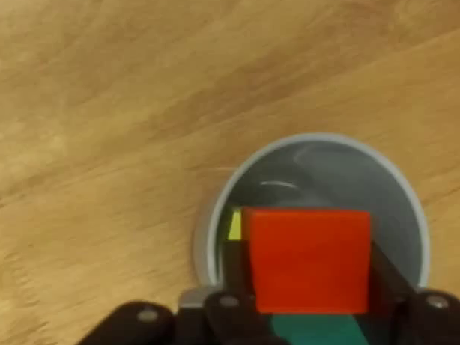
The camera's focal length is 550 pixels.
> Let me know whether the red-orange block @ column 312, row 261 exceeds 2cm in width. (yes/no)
Yes.
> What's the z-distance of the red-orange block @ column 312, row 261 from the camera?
About 156mm.
